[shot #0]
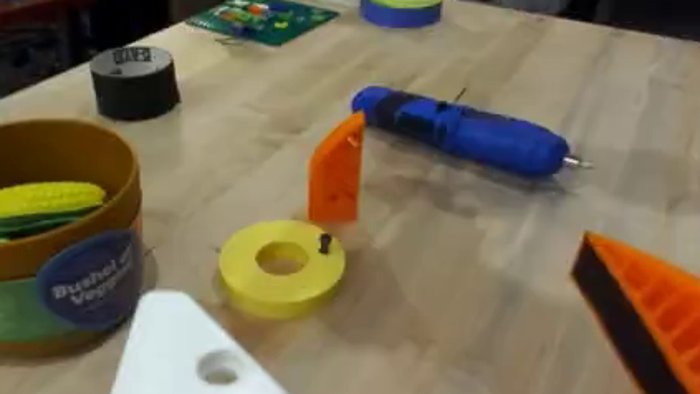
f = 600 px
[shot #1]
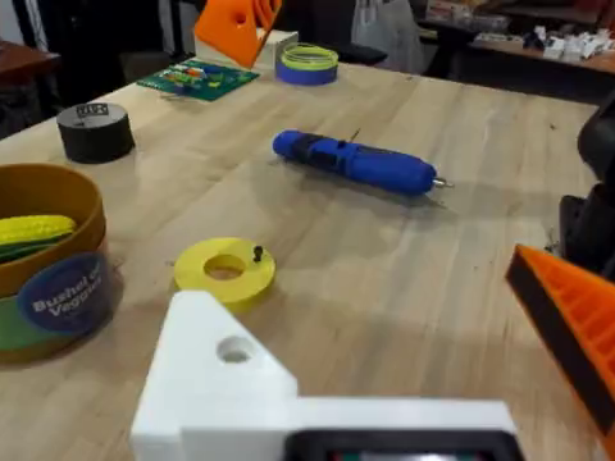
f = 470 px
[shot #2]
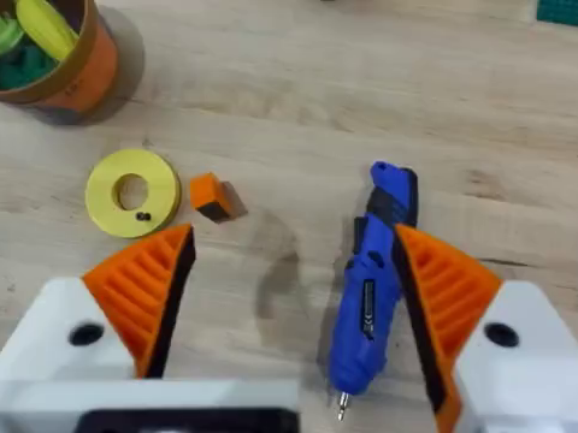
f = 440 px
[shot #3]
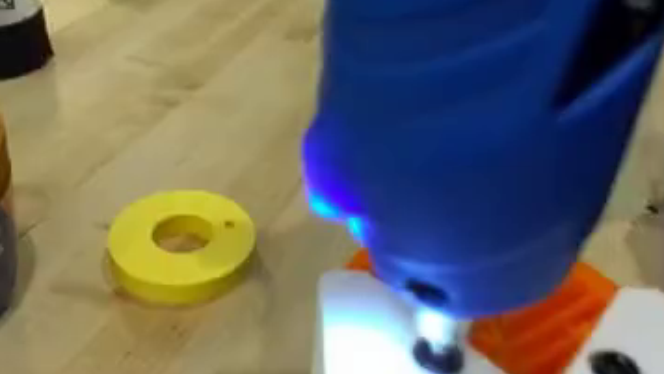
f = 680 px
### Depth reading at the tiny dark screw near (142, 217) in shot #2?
About 0.413 meters

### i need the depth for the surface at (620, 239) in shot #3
About 0.467 meters

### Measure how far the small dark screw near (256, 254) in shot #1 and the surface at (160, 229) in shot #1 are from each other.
About 0.123 meters

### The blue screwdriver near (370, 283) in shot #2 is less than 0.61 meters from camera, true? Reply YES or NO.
YES

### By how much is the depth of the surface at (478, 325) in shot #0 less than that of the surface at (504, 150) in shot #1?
0.278 meters

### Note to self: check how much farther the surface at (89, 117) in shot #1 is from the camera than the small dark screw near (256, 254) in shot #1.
About 0.171 meters

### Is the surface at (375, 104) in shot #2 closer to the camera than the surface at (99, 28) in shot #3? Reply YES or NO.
YES

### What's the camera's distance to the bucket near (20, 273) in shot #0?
About 0.298 meters

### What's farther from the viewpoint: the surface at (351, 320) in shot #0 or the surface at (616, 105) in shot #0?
The surface at (616, 105) in shot #0

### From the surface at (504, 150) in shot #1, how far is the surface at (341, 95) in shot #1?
About 0.294 meters

